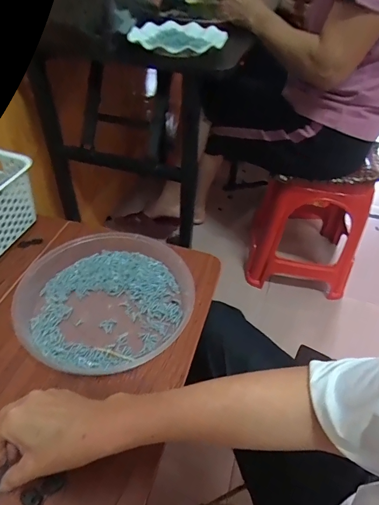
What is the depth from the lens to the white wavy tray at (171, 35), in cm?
69.3
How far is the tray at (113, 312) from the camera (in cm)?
50.2
